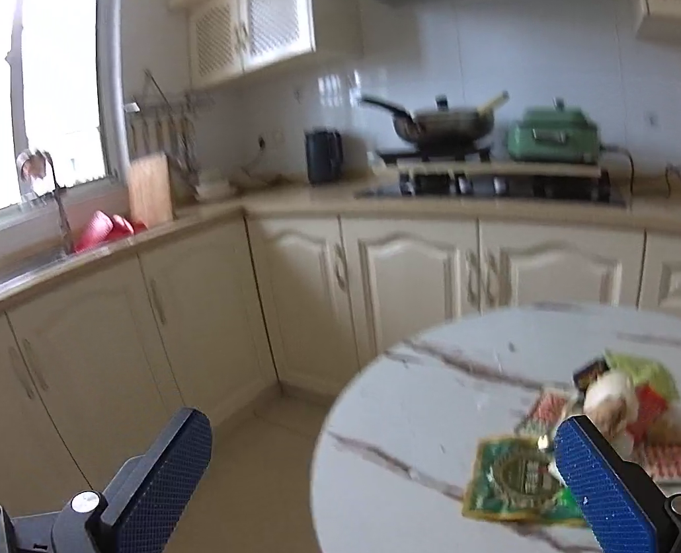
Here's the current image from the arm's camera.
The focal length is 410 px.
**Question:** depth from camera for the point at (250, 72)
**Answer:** Around 64.4 in.

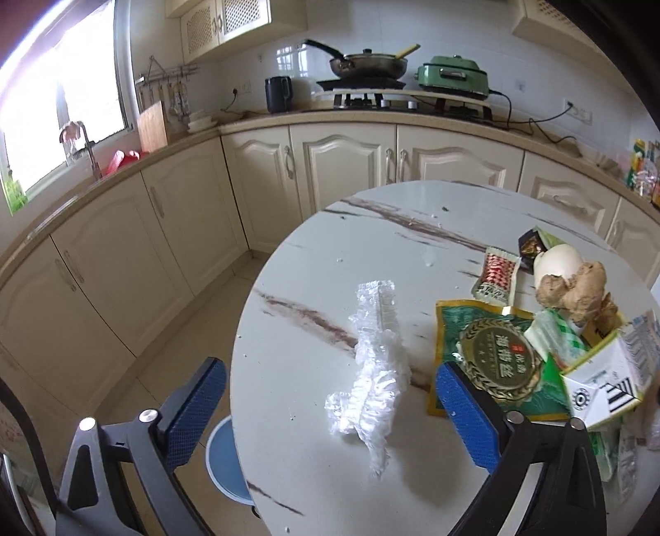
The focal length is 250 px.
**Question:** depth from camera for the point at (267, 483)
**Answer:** Around 5.7 in.

